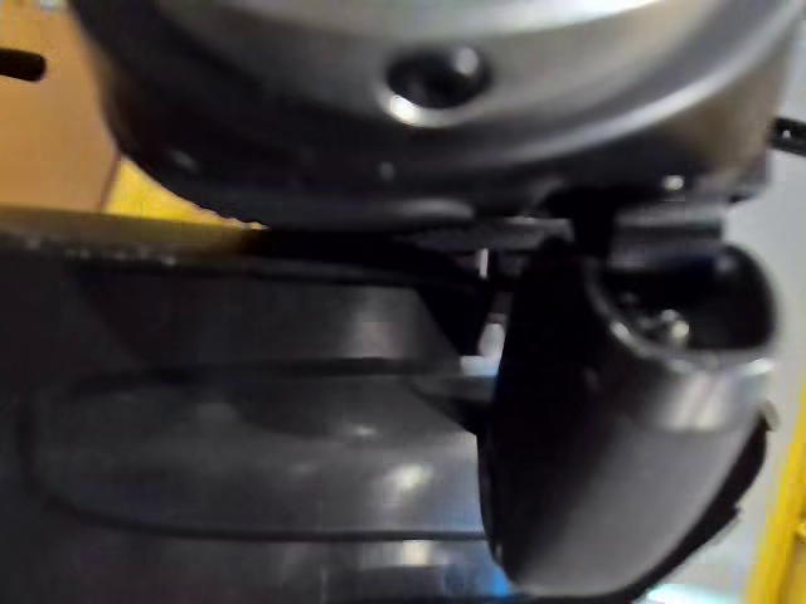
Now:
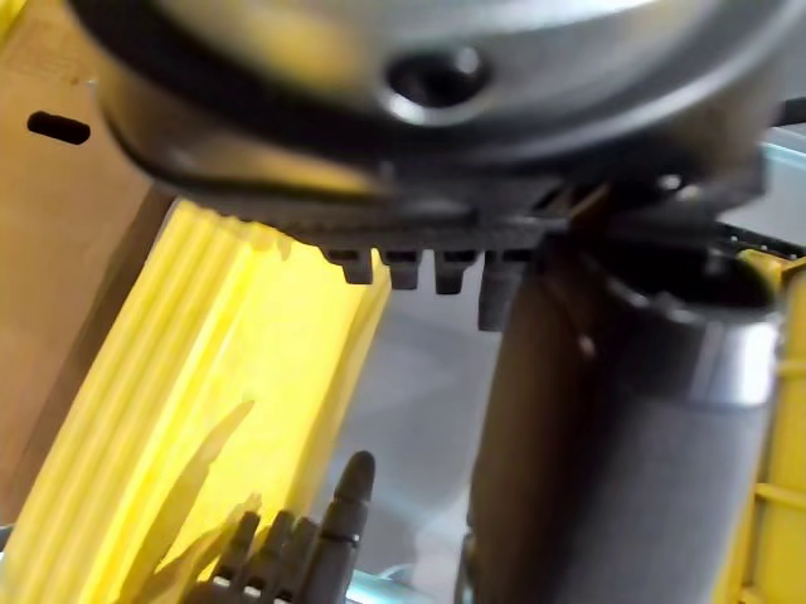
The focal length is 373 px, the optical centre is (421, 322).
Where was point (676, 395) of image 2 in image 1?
moved
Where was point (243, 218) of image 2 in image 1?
on the gripper
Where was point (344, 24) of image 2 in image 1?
moved
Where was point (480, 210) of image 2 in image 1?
on the gripper
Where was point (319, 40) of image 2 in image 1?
moved
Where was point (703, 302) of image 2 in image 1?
on the gripper
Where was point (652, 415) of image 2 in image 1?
moved
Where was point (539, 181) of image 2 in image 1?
on the gripper
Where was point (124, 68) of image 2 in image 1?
on the gripper
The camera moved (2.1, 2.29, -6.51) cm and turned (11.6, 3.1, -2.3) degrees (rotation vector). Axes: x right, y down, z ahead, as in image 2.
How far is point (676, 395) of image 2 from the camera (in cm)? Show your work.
Match in image 1: it moved, so can't triangulate
Estimated depth: about 4.3 cm
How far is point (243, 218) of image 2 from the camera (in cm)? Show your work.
Match in image 1: it moves with the camera, so can't triangulate
Estimated depth: about 6.0 cm
